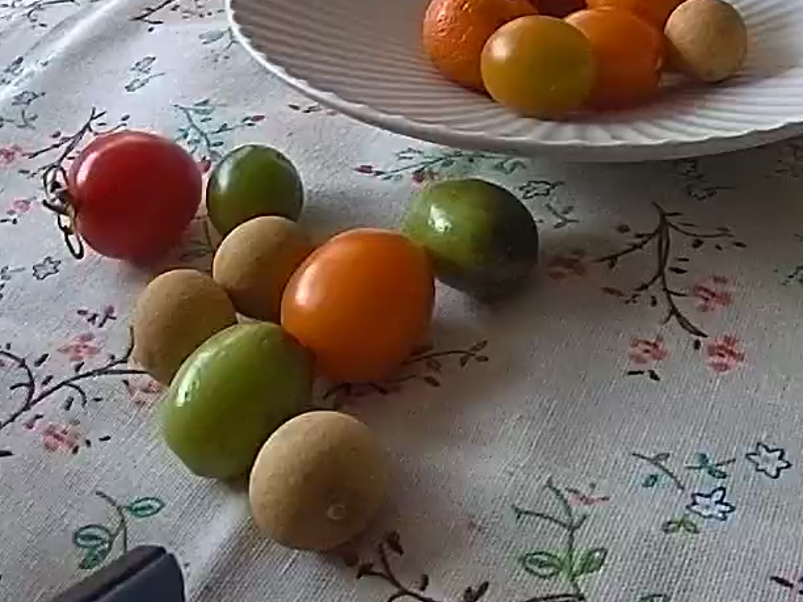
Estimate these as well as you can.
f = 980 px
[request] I need to know whether the small tan round fruit at x=319, y=475 is too wide for fingers that open to 1.2 cm. Is it? Reply YES or NO.
[reply] YES.
[request] Horizontally in the photo, is the path from the small tan round fruit at x=319, y=475 to the orange tomato at x=625, y=42 to the right or to the left?
[reply] Right.
[request] Compared to the white ribbed bowl at x=326, y=1, is the orange tomato at x=625, y=42 more to the left or to the right in this photo?
[reply] Right.
